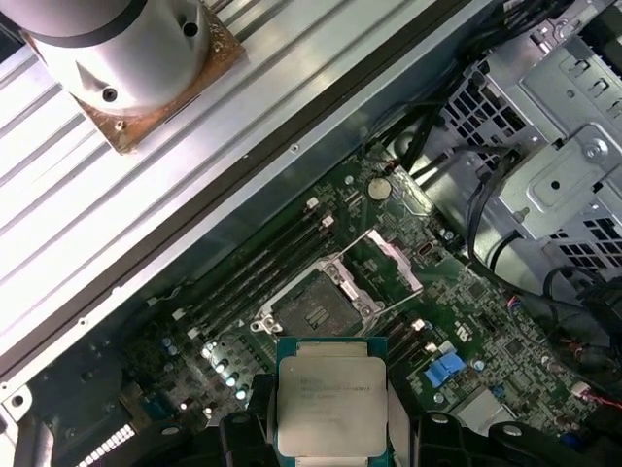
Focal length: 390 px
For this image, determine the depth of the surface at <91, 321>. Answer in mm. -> Around 191 mm.
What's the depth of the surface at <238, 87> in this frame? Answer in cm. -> Somewhere near 37.7 cm.
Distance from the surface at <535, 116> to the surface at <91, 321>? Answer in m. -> ~0.304 m
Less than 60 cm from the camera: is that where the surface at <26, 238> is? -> yes
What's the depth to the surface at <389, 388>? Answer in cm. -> Roughly 14.4 cm from the viewpoint.
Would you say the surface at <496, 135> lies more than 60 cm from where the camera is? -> no
